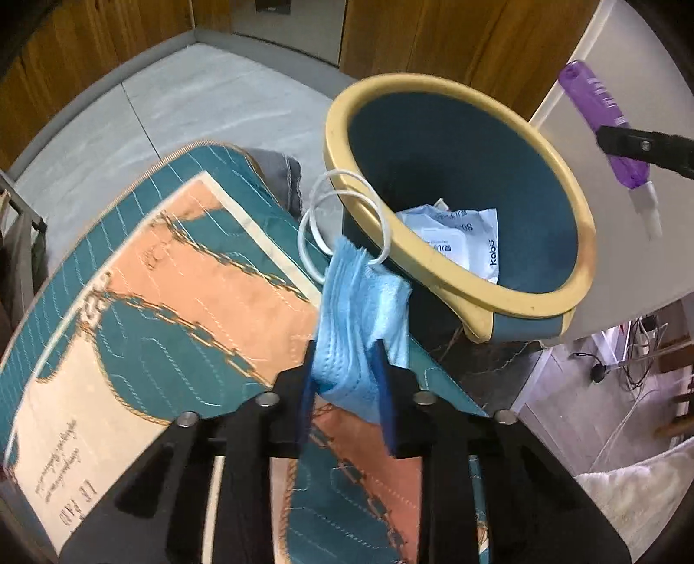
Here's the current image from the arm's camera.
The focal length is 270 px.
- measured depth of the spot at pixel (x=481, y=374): 37.3 centimetres
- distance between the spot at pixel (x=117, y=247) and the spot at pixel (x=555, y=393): 66.9 centimetres
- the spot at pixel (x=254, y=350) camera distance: 13.2 centimetres
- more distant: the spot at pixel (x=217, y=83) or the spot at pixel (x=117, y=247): the spot at pixel (x=217, y=83)
